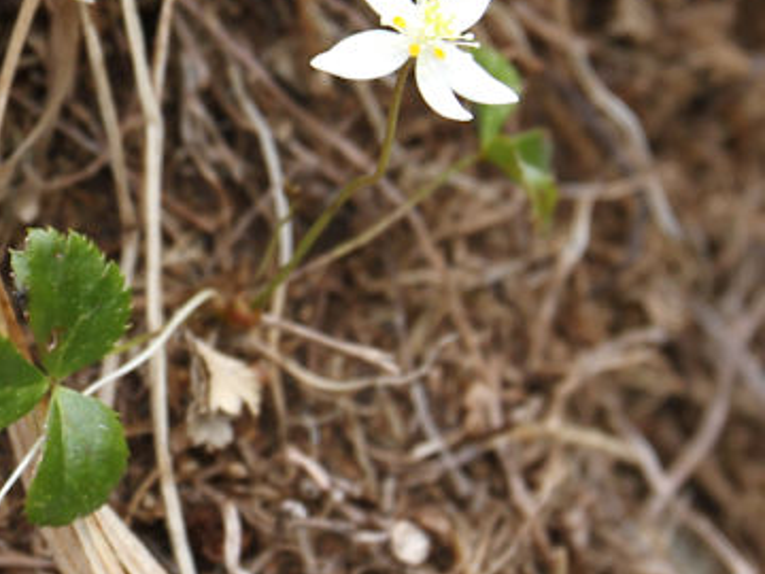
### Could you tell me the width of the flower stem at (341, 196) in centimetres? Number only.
0.1

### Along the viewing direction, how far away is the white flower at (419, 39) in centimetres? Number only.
13.2

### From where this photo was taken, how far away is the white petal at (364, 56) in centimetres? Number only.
13.1

